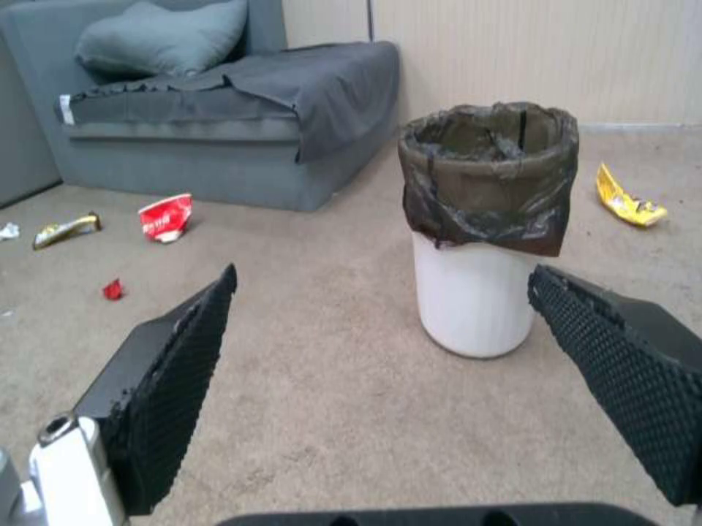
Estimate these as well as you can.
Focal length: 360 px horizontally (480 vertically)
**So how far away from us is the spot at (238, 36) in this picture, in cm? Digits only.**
167.0

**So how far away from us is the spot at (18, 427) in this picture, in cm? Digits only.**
58.3

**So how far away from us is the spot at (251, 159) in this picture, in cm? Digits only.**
115.7

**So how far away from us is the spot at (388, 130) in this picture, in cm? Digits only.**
163.5

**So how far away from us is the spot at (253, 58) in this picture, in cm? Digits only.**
159.3

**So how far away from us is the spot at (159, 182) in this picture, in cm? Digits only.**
142.6

